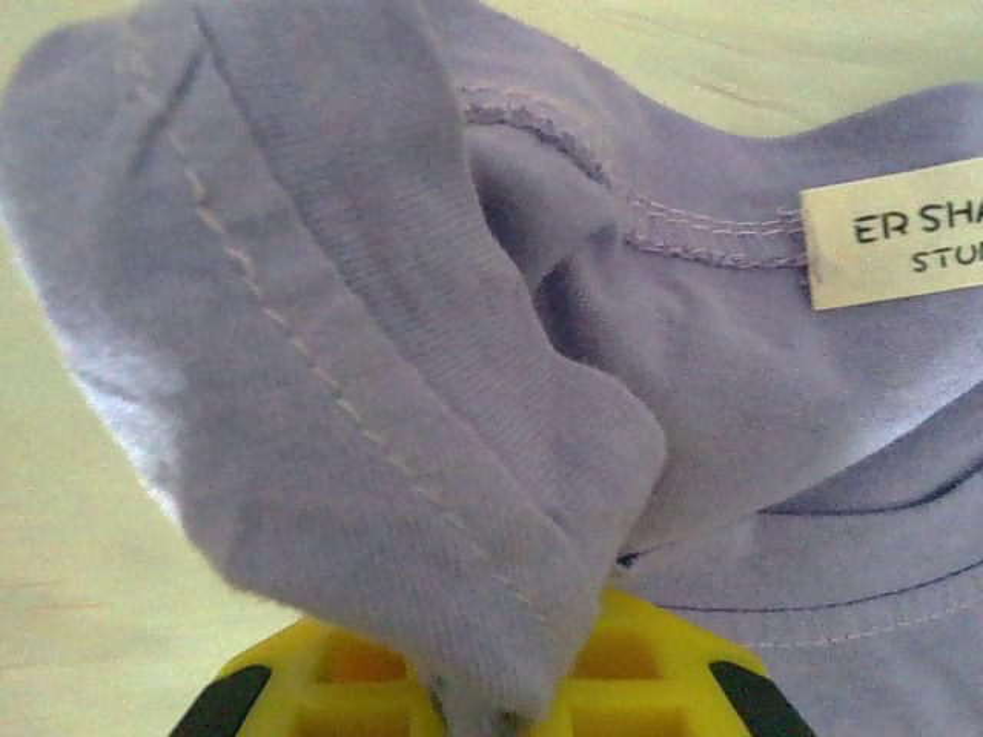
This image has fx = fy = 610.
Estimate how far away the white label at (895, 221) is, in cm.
13.5
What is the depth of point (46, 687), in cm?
19.7
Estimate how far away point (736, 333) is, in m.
0.14
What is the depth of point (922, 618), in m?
0.15
